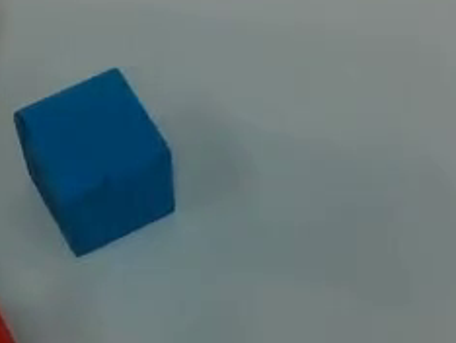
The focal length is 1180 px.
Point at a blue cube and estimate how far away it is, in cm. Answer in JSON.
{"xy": [94, 149], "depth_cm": 47.9}
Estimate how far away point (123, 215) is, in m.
0.50
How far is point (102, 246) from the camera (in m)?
0.52
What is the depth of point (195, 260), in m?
0.51
